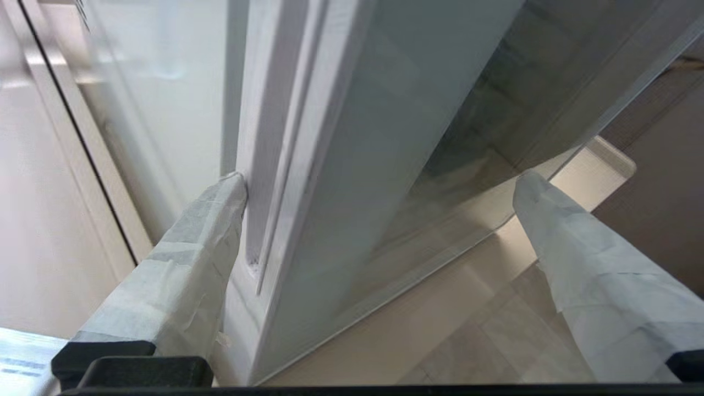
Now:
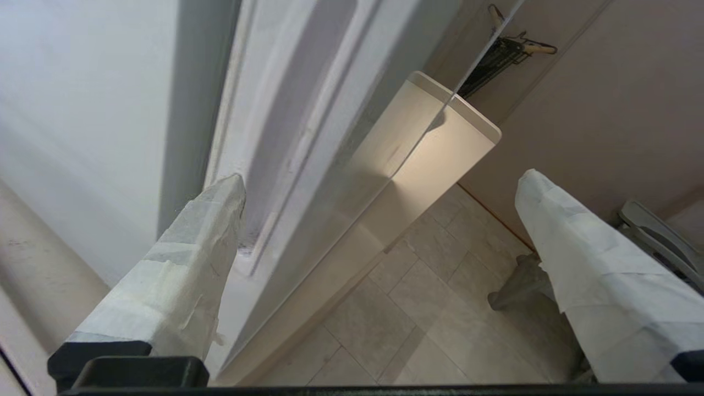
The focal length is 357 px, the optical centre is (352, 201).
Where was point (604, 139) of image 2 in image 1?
out of view
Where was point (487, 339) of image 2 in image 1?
out of view
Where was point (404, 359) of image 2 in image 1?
out of view
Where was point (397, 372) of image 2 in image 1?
out of view
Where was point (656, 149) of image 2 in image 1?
out of view
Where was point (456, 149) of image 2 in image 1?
[580, 185]
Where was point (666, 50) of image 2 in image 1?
out of view
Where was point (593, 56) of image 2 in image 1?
out of view
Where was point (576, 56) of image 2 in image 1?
out of view
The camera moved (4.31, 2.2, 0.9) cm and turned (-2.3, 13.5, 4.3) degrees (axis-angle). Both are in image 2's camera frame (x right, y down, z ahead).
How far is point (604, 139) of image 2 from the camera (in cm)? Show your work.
In image 1: out of view, so can't triangulate
Depth by eye ≈ 139.0 cm
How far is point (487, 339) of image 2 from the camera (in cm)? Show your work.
In image 1: out of view, so can't triangulate
Depth by eye ≈ 147.0 cm
